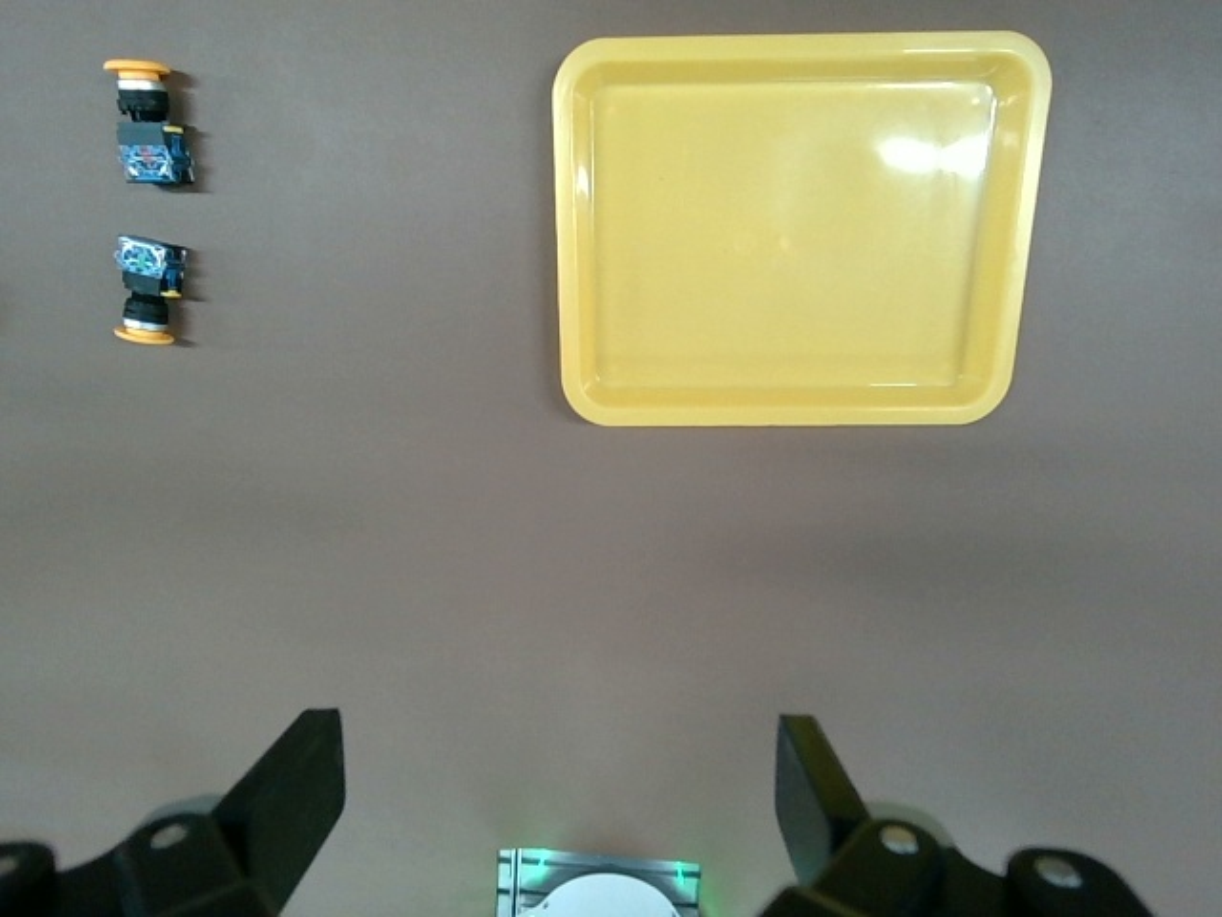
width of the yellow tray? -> Approximately 13.2 in.
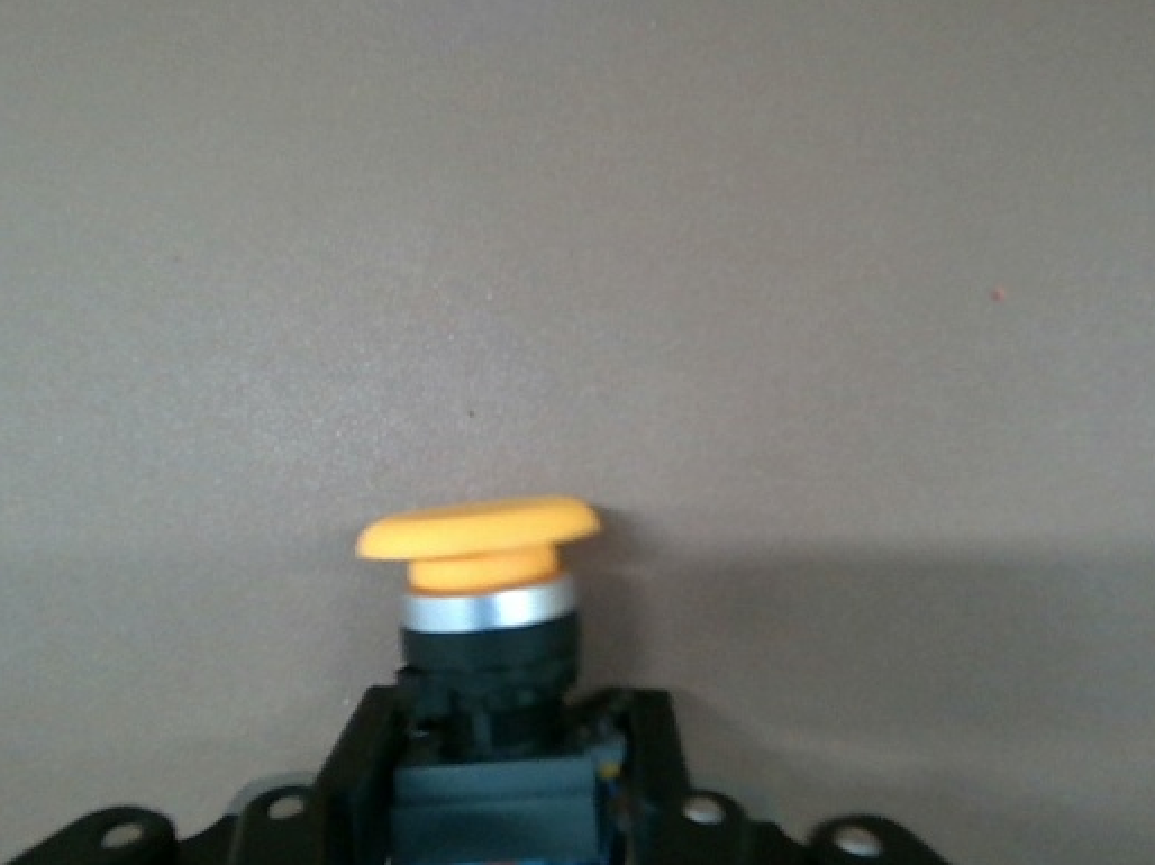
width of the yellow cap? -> Approximately 0.6 in.
